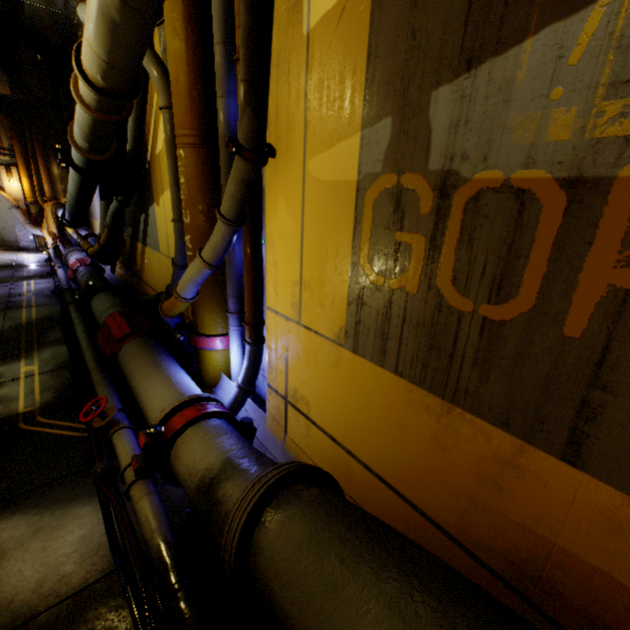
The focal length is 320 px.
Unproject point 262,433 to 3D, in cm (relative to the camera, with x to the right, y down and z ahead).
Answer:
(-72, 162, 436)

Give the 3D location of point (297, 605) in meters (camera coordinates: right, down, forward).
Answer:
(-0.09, 1.48, 1.63)

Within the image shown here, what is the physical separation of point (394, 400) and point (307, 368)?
1.13 metres

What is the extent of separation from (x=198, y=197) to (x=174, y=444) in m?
3.16

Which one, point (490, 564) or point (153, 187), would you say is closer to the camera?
point (490, 564)

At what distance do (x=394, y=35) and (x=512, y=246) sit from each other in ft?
4.90

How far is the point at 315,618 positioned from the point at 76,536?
293 centimetres

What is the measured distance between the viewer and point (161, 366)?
4699mm

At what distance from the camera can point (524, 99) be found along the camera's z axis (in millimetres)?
1528

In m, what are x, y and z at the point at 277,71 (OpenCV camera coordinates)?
(-0.34, -2.19, 2.87)

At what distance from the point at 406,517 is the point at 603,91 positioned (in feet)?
9.77

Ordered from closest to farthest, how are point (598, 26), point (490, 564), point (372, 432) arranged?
point (598, 26)
point (490, 564)
point (372, 432)

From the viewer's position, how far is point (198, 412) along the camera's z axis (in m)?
3.59

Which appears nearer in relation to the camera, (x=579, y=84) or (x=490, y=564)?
(x=579, y=84)

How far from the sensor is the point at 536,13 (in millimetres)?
1436

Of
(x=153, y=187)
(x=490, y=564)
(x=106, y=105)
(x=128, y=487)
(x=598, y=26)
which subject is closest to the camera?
(x=598, y=26)

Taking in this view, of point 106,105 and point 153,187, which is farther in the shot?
point 153,187

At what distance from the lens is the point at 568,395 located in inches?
63.7

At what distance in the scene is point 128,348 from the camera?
17.6 ft

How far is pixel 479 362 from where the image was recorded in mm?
1940

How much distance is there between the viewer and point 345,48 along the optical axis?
2.26 metres

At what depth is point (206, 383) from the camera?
5428 millimetres

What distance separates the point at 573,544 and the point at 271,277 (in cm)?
315
